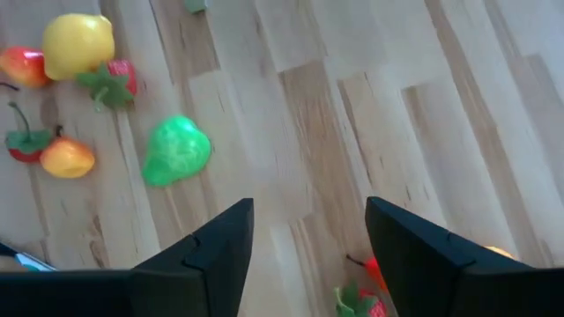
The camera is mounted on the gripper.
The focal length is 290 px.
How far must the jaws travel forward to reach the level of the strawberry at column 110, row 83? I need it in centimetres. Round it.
About 12 cm.
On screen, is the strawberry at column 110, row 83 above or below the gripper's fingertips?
In the shot, the strawberry at column 110, row 83 is above the gripper's fingertips.
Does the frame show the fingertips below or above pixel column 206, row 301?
The fingertips appear above pixel column 206, row 301 in the frame.
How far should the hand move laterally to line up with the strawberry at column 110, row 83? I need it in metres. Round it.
Roughly 0.14 m to the left for the strawberry at column 110, row 83.
